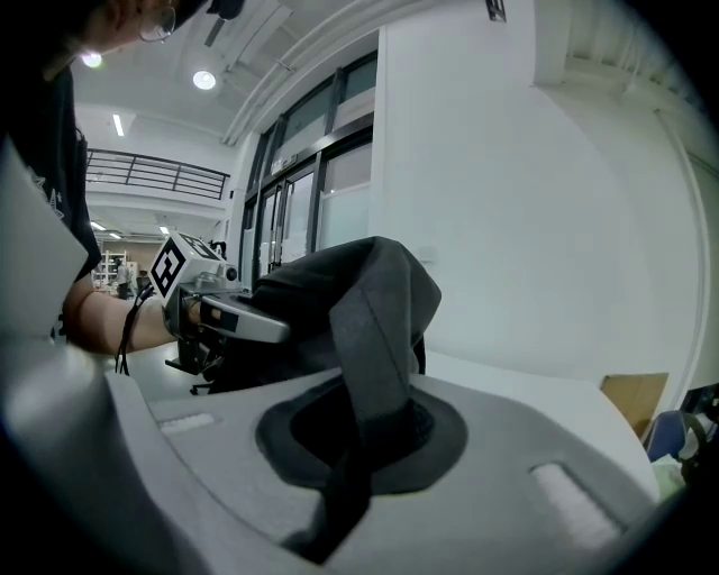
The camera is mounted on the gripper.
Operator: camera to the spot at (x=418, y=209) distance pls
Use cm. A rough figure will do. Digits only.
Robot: 86
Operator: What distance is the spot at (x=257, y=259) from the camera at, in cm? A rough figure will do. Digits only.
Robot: 256
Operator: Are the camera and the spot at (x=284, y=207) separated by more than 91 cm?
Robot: Yes
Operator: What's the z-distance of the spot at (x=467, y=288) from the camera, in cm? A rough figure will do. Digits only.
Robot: 74
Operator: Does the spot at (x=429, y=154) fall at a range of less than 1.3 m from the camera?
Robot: Yes
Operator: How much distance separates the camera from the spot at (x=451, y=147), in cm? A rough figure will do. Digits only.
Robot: 73
